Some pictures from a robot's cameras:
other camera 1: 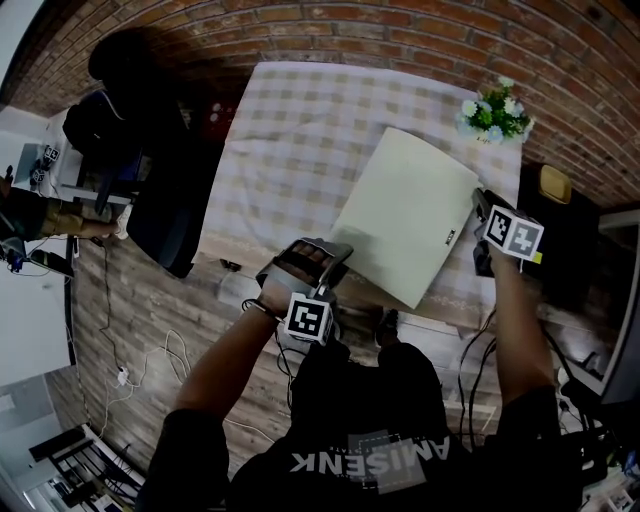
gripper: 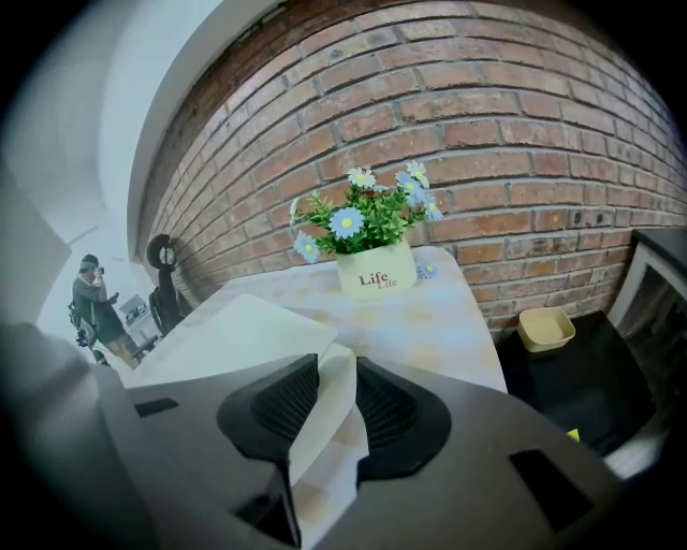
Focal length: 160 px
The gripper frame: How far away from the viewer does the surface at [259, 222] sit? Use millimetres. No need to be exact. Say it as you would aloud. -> four hundred twenty-four millimetres
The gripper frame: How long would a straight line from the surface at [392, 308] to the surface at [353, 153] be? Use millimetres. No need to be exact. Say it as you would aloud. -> two hundred ninety-one millimetres
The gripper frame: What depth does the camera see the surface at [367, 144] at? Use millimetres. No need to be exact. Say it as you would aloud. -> two hundred fifty-six millimetres
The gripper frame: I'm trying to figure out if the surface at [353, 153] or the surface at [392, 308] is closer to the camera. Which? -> the surface at [392, 308]
